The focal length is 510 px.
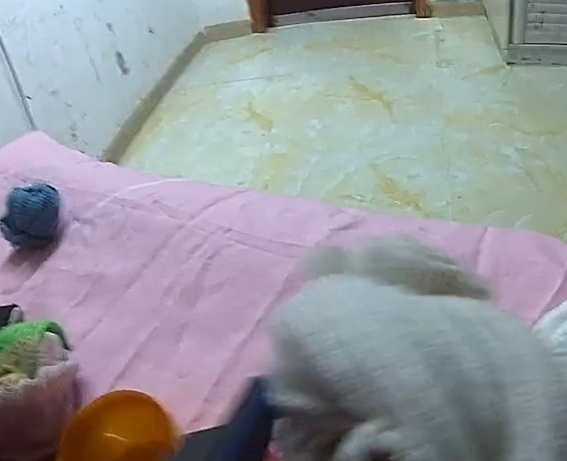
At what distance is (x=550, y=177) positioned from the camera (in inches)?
49.82

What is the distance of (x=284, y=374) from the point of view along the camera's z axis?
101mm

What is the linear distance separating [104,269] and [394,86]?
172.8 centimetres

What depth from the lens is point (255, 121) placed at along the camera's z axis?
181.0cm

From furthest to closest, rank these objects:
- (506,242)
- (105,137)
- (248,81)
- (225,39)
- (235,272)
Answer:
(225,39), (248,81), (105,137), (235,272), (506,242)

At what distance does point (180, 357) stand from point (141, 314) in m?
0.030

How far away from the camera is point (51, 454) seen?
0.143m

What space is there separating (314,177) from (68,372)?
1.363 meters

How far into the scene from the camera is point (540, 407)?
0.222ft

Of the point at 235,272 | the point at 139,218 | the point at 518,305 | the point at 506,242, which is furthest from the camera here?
the point at 139,218

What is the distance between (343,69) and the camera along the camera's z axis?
1970 millimetres

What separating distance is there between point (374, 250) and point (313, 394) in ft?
0.123

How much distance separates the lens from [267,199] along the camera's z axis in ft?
0.736

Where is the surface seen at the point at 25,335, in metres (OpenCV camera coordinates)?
(-0.092, 0.033, 0.157)

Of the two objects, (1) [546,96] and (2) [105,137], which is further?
(2) [105,137]

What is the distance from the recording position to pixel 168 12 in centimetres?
219.3

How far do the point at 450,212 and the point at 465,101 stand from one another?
22.58 inches

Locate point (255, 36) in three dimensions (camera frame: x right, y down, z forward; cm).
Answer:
(-18.3, -97.3, 245.1)

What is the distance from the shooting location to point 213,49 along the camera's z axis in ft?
8.030

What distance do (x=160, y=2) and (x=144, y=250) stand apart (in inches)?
87.01

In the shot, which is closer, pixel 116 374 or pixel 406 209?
pixel 116 374

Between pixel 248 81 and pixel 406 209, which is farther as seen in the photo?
pixel 248 81

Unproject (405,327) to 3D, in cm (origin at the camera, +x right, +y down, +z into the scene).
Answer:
(2.1, 1.7, 8.6)
